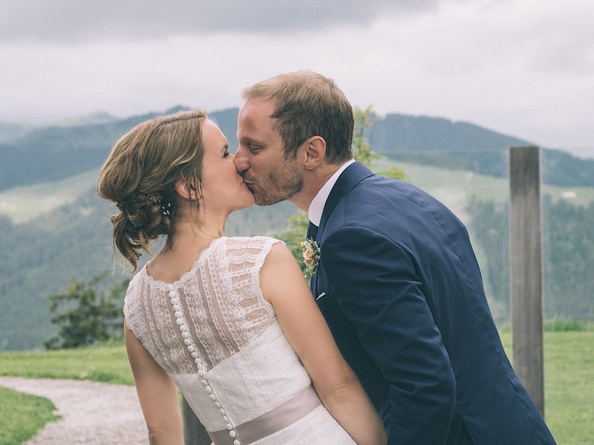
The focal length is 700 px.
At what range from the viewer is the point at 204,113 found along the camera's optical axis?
89.8 inches

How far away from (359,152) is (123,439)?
406cm

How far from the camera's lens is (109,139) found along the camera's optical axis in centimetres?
2008

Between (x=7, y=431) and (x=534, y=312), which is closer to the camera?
(x=534, y=312)

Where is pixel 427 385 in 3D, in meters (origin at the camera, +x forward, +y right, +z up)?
(1.80, 0.34, -0.42)

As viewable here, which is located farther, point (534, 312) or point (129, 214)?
point (534, 312)

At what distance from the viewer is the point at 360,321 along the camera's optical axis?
190 centimetres

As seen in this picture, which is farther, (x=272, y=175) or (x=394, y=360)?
(x=272, y=175)

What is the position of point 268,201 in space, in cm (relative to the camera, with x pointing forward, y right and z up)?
(238, -10, 7)

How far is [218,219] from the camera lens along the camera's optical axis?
2.26 metres

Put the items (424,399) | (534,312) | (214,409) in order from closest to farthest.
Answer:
(424,399) < (214,409) < (534,312)

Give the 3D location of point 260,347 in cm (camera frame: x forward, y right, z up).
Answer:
(207, -11, -37)

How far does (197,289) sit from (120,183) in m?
0.41

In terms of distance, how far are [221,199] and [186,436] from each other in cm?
275

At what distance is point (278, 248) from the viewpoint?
6.89 ft

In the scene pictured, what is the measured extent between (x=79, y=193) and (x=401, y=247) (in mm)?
16000

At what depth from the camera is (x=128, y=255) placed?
237 centimetres

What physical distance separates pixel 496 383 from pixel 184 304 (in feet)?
3.12

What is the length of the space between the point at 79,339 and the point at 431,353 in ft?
42.6

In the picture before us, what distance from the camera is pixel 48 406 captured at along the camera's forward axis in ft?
27.1

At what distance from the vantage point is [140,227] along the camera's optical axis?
225cm

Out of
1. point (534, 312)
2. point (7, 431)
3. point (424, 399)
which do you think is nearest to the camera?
point (424, 399)

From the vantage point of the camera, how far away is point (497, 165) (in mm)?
7084
